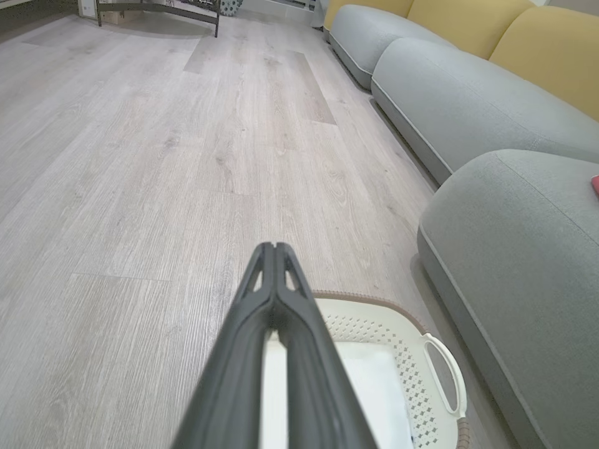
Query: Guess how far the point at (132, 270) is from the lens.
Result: 0.584 metres
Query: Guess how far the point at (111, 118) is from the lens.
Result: 0.959 metres
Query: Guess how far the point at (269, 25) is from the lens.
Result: 2.682 metres
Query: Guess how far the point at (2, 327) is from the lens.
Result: 0.453 metres
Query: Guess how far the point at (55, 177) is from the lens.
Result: 0.709 metres
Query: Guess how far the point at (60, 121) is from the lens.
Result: 0.879 metres
